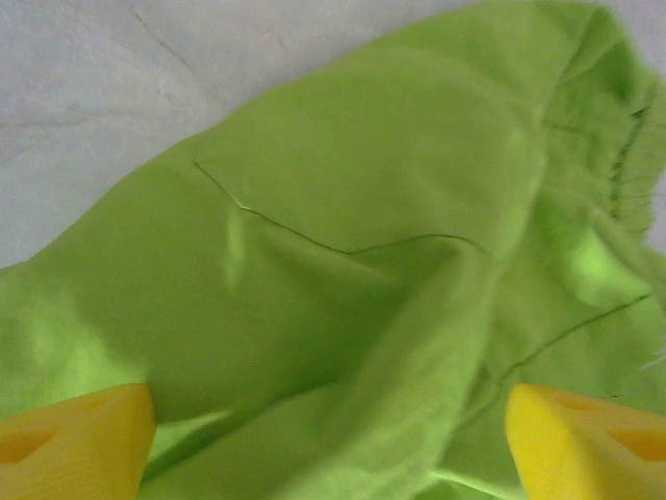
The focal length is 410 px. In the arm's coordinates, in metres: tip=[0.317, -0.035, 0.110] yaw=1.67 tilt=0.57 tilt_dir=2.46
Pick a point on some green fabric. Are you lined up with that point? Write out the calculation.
Green fabric: at (331, 280)
Going straight down, the gripper lands at: (330, 406)
Gap right in the picture ≈ 0.007 m
Gap up in the picture ≈ 0.026 m
Picture right, in the arm's axes = (cos(yaw), sin(yaw)) = (cos(1.67), sin(1.67)) = (-0.099, 0.995)
Picture up, in the arm's axes = (-sin(yaw), cos(yaw)) = (-0.995, -0.099)
Move = gap right · picture right + gap up · picture up = 0.007 · (-0.099, 0.995) + 0.026 · (-0.995, -0.099) = (-0.027, 0.004) m
Target = tip + move = (0.317, -0.035) + (-0.027, 0.004) = (0.290, -0.031) m
Distance to move = √((-0.027)² + 0.004²) = 0.027 m
Lined up (within 0.02 m)? 0.027 ≥ 0.02, so no
